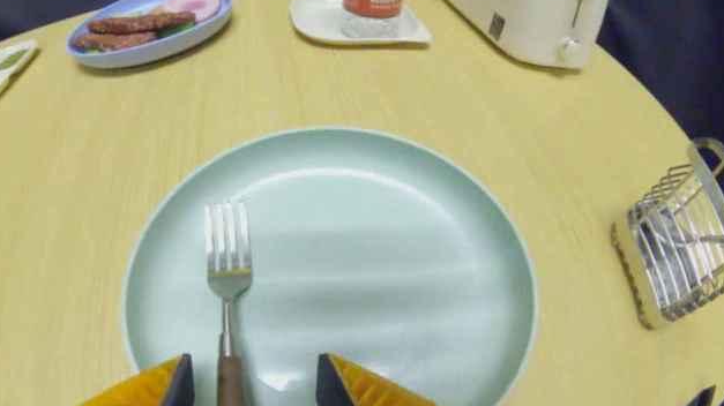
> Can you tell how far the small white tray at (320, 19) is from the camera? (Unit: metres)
0.382m
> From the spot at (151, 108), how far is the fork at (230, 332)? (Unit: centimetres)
23.2cm
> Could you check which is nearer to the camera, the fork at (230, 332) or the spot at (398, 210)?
the fork at (230, 332)
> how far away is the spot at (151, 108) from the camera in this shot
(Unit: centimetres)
27.2cm
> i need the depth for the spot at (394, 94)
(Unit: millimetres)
311mm
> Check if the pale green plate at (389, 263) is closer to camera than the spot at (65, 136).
yes
